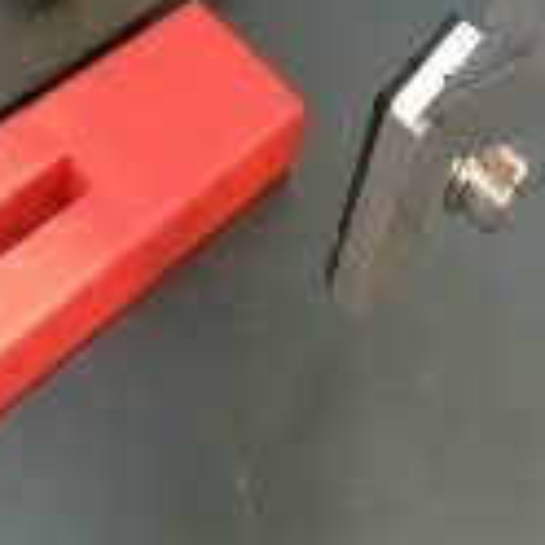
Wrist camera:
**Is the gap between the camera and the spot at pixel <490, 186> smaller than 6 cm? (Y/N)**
N

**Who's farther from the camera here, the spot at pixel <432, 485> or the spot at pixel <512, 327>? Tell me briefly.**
Probably the spot at pixel <512, 327>.

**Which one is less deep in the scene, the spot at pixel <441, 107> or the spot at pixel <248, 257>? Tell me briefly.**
The spot at pixel <441, 107> is nearer.

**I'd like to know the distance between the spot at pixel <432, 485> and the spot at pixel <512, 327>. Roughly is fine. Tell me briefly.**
approx 4 cm

